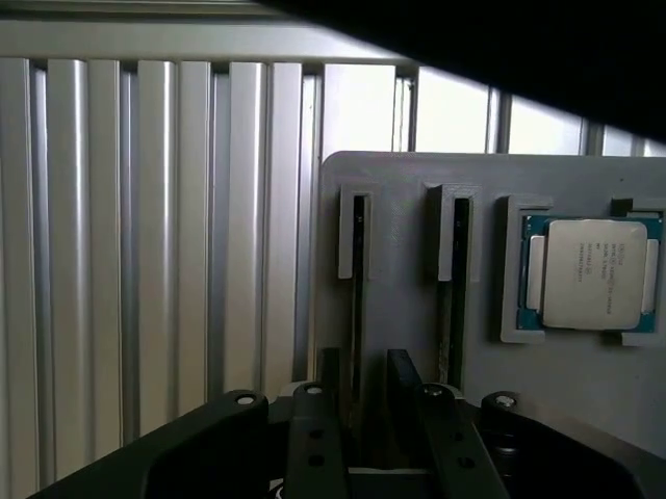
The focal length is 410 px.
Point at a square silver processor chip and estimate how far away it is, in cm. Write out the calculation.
Location: (595, 257)
Endpoints: (591, 329), (598, 220)
Size in pixels = √((598 - 591)² + (329 - 220)²) = 109 px
Physical size ≈ 4.2 cm
Depth = focal length · physical size / size in pixels = 410 · 4.2 / 109 = 15.8 cm
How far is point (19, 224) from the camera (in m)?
0.18
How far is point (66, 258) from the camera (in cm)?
18.3
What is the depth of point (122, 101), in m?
0.18
